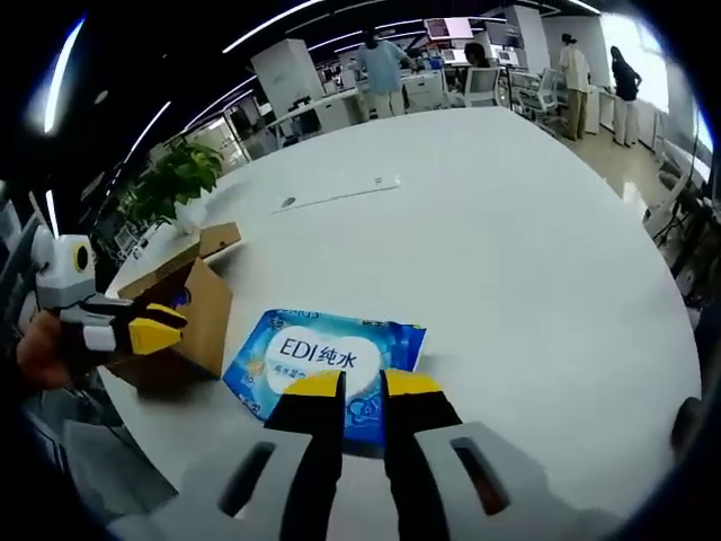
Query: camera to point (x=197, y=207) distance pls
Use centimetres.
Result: About 66cm
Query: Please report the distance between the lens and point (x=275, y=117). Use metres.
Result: About 4.29m
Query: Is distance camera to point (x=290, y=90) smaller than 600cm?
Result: Yep
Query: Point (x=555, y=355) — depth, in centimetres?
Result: About 15cm
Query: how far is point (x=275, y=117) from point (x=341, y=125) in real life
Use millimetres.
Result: About 2850mm
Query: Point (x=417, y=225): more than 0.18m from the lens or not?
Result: Yep
